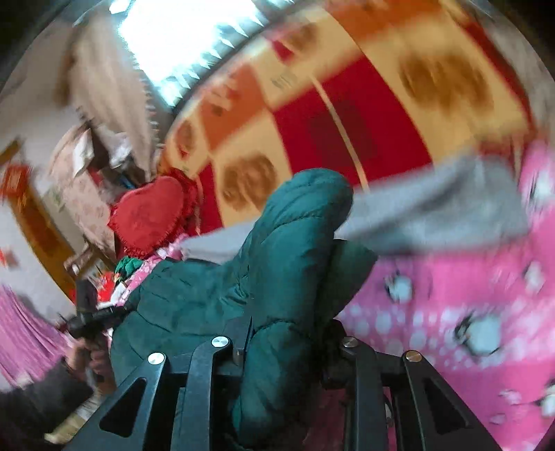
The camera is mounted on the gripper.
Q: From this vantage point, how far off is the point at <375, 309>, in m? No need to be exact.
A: about 0.20 m
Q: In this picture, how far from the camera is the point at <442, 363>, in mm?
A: about 118 mm
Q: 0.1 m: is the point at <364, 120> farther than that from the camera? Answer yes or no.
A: yes
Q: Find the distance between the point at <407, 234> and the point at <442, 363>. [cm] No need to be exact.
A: about 18 cm
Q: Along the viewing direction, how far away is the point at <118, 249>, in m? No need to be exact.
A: about 0.80 m
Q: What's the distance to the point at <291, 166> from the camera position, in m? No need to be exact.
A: about 0.44 m
